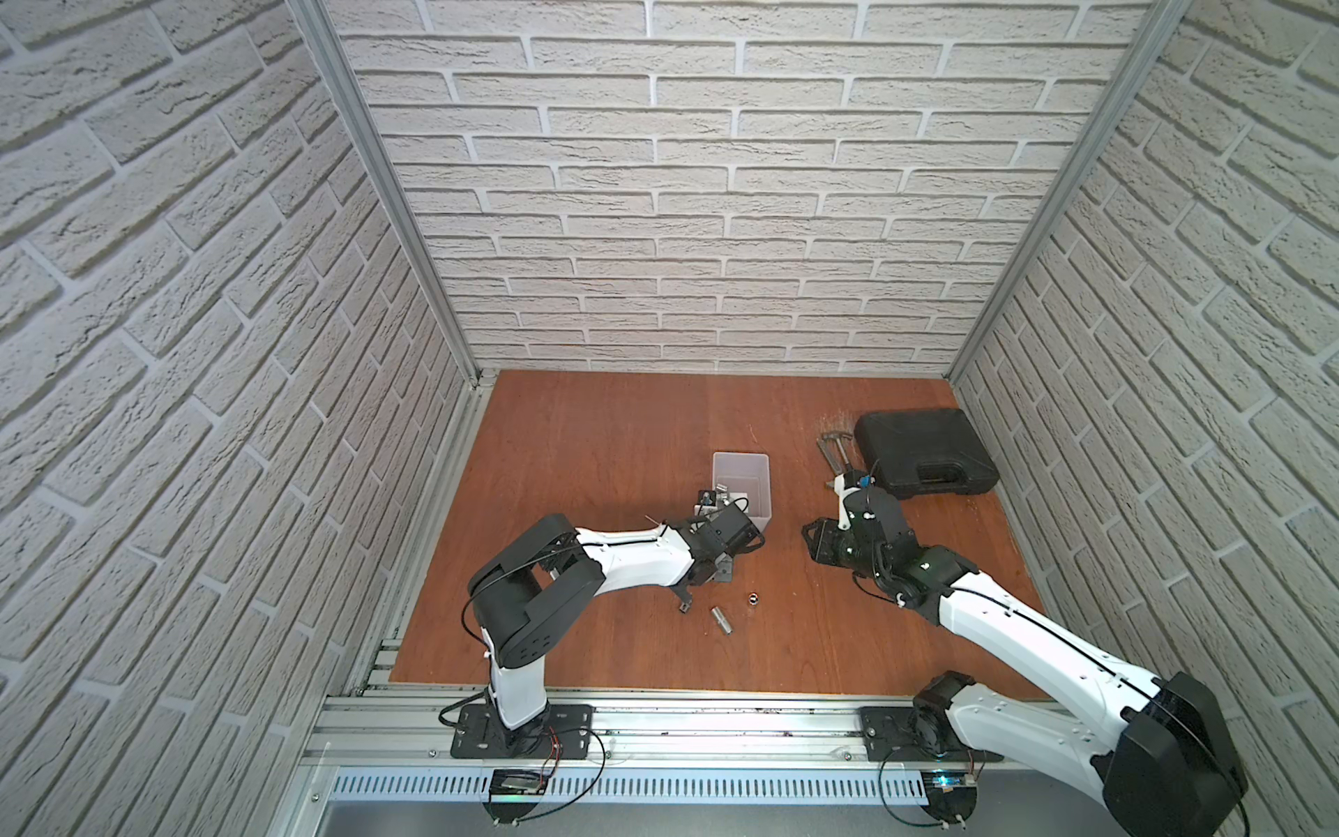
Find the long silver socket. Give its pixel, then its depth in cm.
(718, 616), 86.0 cm
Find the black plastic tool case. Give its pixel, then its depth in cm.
(903, 453), 101.4 cm
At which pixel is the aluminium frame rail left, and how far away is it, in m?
(291, 800), 0.708 m
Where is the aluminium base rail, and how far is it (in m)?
(750, 751), 0.748 m
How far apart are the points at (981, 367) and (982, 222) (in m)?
0.347
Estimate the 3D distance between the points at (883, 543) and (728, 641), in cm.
34.6
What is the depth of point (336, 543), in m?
0.792
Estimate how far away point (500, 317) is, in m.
1.140
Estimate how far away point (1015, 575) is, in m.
0.921
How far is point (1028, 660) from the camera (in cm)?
48.9
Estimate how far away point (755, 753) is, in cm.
74.9
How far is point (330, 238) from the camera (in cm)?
77.1
